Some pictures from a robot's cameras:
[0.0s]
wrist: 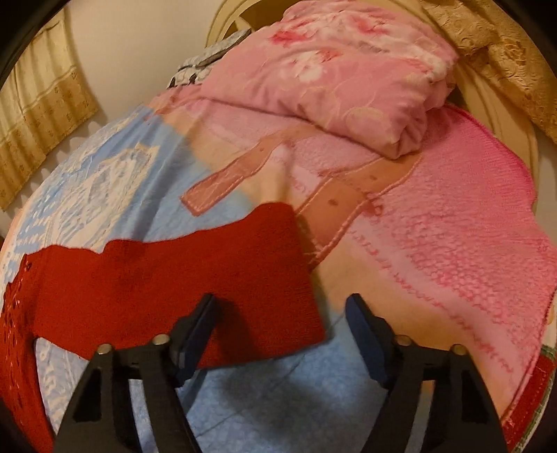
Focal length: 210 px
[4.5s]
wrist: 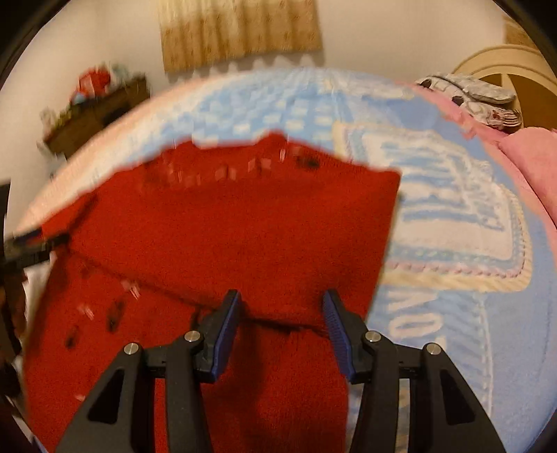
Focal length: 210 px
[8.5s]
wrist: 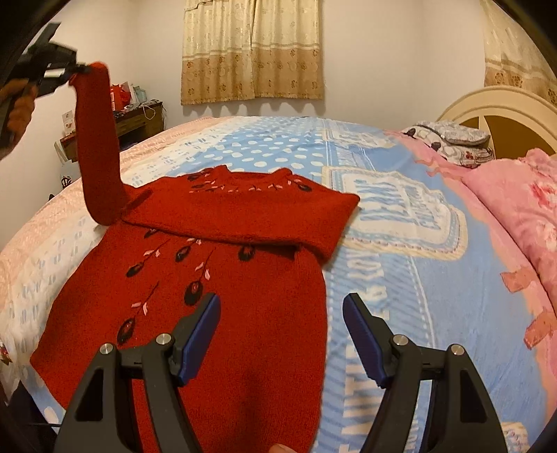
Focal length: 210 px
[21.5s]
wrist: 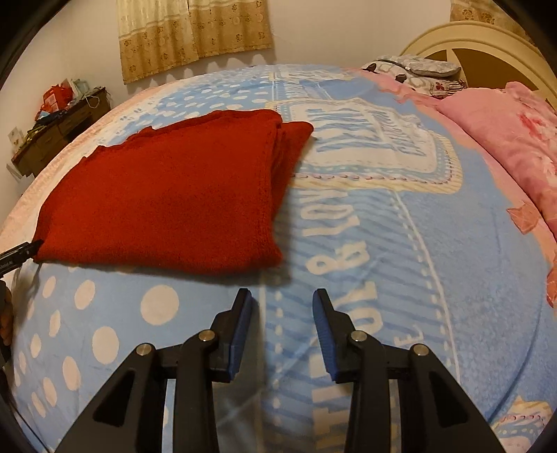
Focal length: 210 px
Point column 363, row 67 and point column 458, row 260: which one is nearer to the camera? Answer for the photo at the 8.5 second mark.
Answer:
point column 458, row 260
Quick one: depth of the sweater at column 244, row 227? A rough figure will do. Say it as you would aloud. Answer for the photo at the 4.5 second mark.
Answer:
sixteen centimetres
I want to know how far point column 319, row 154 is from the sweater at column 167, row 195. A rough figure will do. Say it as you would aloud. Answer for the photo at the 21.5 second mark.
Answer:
sixteen centimetres
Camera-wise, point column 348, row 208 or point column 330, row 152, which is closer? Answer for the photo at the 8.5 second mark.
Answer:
point column 348, row 208
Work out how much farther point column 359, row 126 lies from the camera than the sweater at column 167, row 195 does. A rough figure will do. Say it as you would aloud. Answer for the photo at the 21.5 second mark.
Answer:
eleven centimetres
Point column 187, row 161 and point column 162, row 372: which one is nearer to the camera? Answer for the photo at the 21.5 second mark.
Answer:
point column 162, row 372
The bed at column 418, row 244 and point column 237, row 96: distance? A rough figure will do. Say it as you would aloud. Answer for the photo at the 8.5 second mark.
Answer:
two hundred sixteen centimetres
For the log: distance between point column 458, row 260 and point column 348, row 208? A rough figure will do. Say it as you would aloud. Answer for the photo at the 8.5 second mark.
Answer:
twenty centimetres
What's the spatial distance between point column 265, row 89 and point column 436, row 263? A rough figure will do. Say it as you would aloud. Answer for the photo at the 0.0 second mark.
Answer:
thirty-three centimetres
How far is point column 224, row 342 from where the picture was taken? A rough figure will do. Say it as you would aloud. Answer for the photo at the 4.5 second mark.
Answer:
eight centimetres
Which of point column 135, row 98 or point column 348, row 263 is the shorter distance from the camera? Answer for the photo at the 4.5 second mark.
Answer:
point column 348, row 263
